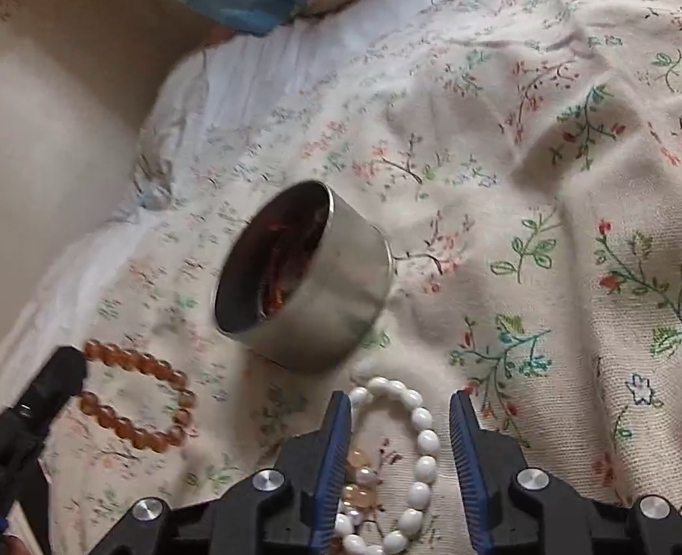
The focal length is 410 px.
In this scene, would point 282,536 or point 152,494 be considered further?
point 152,494

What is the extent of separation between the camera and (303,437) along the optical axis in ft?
0.318

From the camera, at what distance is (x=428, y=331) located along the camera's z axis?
0.169 meters

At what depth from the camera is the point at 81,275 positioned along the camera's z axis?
0.521 meters

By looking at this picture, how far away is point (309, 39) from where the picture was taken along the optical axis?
0.710 m

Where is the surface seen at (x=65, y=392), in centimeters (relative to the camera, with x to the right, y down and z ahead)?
(-13.0, 4.9, 15.0)

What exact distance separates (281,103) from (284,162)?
219 mm

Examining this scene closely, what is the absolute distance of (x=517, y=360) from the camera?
0.130m

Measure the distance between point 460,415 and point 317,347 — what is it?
0.108 meters

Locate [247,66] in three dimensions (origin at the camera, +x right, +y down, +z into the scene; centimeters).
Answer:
(-20.2, -42.6, 72.8)

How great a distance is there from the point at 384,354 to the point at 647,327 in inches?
4.49

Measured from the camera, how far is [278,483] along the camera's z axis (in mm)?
77

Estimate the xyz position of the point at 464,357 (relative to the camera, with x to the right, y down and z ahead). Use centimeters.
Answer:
(4.7, 3.1, 15.0)

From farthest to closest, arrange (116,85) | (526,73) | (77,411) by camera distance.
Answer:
1. (116,85)
2. (77,411)
3. (526,73)

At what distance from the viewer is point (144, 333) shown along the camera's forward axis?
1.376 ft

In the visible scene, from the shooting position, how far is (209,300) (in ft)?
1.220

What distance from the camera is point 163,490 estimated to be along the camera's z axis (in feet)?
0.819

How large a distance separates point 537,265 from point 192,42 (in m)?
1.323

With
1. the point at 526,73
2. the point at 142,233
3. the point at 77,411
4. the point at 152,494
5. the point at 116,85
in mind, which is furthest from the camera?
the point at 116,85

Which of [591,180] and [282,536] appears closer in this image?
[282,536]

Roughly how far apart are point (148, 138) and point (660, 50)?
0.917 m

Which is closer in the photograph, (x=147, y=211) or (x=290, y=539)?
(x=290, y=539)

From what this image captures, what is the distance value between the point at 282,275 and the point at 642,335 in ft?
0.667
